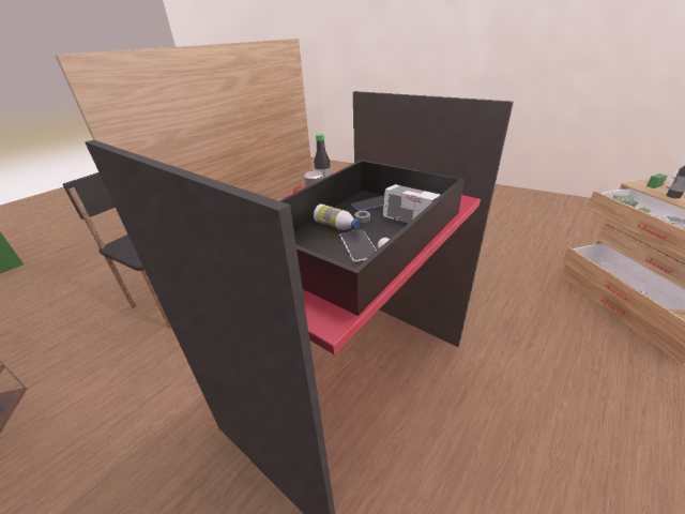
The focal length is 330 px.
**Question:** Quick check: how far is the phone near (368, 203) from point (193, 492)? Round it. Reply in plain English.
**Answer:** The actual distance between the phone near (368, 203) and point (193, 492) is close to 127 cm.

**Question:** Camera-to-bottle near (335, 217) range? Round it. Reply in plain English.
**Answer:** The camera depth at the bottle near (335, 217) is 103 cm.

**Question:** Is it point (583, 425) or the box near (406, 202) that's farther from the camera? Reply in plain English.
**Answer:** Of the two, point (583, 425) and the box near (406, 202), the farther is point (583, 425).

